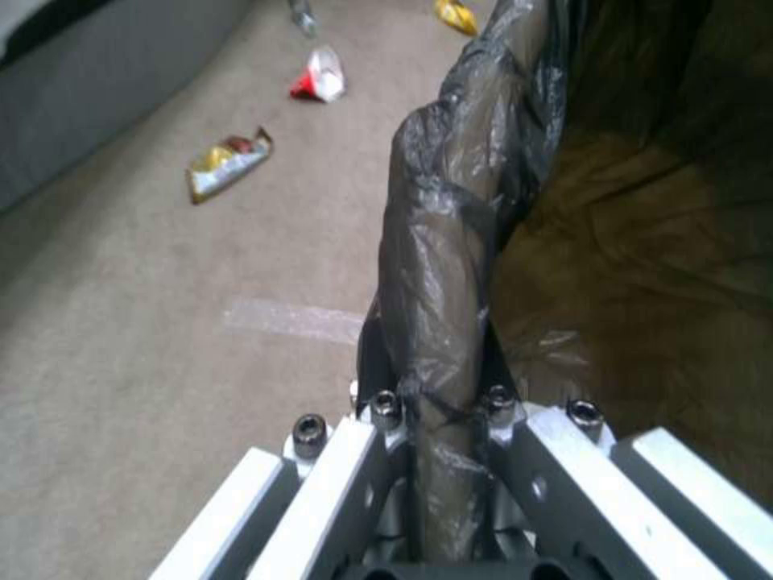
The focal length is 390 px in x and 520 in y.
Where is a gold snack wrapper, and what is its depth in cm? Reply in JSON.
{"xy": [237, 155], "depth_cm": 76.5}
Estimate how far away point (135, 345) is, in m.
0.51
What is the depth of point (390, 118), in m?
0.93
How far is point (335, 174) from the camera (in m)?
0.80
